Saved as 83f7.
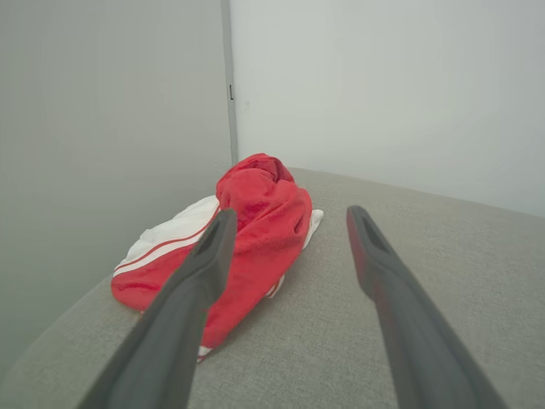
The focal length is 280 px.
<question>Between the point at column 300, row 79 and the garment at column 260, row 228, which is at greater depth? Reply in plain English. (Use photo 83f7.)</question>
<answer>The point at column 300, row 79 is further away.</answer>
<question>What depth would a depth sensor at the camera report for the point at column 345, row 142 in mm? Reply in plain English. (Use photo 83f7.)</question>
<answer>Around 669 mm.</answer>
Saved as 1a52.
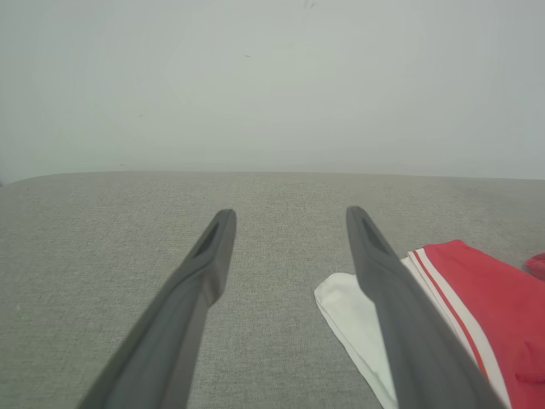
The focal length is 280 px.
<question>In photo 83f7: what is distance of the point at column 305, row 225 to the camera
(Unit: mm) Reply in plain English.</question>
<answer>270 mm, roughly.</answer>
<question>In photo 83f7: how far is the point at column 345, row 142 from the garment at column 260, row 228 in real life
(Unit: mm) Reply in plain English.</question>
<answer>489 mm</answer>
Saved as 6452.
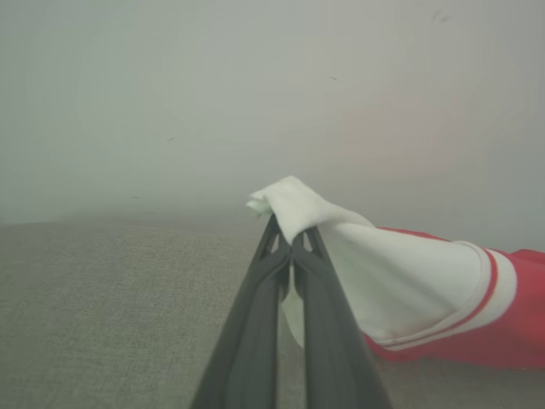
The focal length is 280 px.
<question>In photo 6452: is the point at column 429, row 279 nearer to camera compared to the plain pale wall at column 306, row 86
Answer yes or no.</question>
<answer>yes</answer>
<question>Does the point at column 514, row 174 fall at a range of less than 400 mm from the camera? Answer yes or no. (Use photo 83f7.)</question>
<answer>no</answer>
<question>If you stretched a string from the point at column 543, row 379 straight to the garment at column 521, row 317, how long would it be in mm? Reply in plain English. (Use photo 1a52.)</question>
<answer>Best guess: 45 mm.</answer>
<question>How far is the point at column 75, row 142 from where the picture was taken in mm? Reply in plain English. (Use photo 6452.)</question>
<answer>The camera is 423 mm from the point at column 75, row 142.</answer>
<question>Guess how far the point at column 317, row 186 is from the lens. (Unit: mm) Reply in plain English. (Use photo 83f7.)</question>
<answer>The point at column 317, row 186 sits about 473 mm away.</answer>
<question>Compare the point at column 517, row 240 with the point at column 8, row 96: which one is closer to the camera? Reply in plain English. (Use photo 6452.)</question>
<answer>The nearer one is the point at column 8, row 96.</answer>
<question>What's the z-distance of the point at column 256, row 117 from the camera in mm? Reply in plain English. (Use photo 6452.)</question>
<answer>Around 380 mm.</answer>
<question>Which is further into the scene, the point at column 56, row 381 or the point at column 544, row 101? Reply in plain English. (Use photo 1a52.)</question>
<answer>The point at column 544, row 101.</answer>
